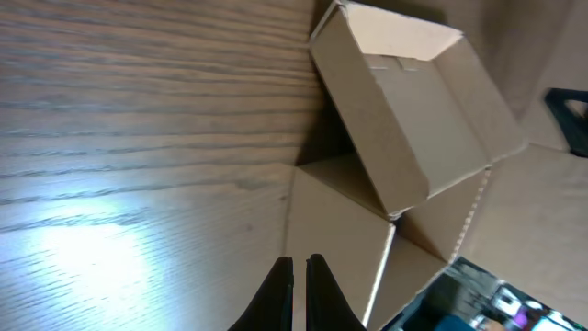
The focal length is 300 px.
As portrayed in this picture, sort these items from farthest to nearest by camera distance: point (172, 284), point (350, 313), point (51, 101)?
point (172, 284) > point (51, 101) > point (350, 313)

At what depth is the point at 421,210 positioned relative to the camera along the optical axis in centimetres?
37.6

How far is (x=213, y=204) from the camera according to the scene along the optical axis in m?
0.218

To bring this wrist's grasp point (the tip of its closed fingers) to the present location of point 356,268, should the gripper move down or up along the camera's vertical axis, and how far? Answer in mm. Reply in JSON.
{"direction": "down", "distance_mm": 43}

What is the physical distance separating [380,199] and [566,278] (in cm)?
88.3

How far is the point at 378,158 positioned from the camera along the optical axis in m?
0.194

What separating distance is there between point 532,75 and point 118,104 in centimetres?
83.2

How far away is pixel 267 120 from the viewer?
221mm

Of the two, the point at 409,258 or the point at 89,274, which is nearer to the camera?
the point at 89,274

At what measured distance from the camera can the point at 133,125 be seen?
6.36 inches

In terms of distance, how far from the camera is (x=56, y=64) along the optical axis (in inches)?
5.16

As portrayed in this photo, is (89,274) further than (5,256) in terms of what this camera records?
Yes

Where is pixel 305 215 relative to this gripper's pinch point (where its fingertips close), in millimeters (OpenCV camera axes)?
(9, 10, 166)

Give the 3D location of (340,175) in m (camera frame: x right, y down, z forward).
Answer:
(0.037, 0.008, 0.252)

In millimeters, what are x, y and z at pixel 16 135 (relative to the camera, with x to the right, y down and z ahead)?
(-124, -13, 131)

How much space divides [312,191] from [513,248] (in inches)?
34.13

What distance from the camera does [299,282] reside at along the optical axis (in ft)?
0.952

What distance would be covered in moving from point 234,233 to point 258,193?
0.038 m

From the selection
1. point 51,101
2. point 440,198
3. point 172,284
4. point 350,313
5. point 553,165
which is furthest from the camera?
point 553,165

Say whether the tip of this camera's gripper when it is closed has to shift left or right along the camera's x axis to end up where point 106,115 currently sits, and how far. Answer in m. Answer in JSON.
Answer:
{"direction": "left", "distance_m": 0.096}

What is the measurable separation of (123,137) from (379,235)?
16.8 cm

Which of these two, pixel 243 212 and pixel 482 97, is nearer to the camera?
pixel 243 212

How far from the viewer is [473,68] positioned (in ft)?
0.993

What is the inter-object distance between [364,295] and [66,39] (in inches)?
9.23

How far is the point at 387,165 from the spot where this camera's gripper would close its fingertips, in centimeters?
11.6

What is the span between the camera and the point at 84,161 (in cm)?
15.3

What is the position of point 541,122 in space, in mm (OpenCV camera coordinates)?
(615, -108, 739)
